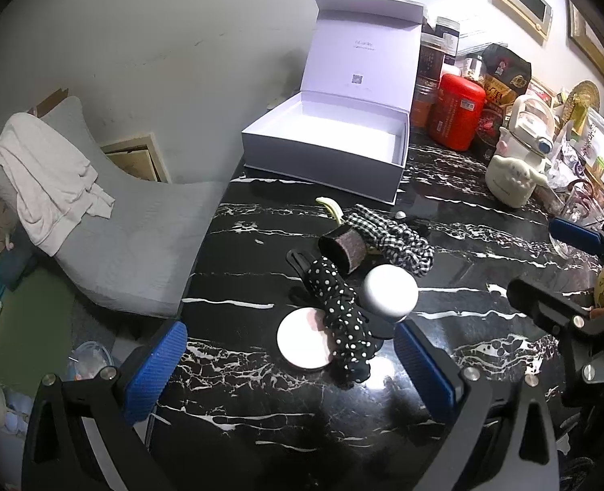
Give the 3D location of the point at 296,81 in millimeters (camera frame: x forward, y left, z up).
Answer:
(563, 9, 442)

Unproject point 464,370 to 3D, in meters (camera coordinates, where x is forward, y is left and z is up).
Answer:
(0.065, -0.057, -0.043)

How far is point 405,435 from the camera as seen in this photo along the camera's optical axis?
0.144 m

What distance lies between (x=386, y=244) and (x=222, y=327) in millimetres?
163

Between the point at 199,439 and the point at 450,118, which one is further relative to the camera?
the point at 450,118

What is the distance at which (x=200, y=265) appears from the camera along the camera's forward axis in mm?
248

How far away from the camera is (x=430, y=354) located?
7.8 cm

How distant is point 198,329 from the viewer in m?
0.204

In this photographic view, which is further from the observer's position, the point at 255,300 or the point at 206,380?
the point at 255,300

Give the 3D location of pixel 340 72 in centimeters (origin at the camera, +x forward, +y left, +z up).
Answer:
(40.5, -8.2, 34.6)

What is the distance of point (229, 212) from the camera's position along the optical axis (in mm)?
299

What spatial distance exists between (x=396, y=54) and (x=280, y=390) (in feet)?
1.854

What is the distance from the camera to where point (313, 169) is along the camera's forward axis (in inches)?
12.61

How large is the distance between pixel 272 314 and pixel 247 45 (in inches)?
25.83

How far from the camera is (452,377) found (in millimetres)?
64

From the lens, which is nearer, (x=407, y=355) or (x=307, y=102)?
(x=407, y=355)

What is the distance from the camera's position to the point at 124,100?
57.4 cm

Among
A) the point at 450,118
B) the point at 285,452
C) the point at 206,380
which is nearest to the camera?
the point at 285,452

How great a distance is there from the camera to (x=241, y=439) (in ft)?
0.475

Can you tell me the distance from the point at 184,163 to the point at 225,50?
0.441 m

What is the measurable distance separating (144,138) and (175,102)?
7.85 inches

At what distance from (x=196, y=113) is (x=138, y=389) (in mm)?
793

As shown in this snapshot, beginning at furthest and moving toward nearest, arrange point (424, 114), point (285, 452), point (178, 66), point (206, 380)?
point (178, 66) → point (424, 114) → point (206, 380) → point (285, 452)
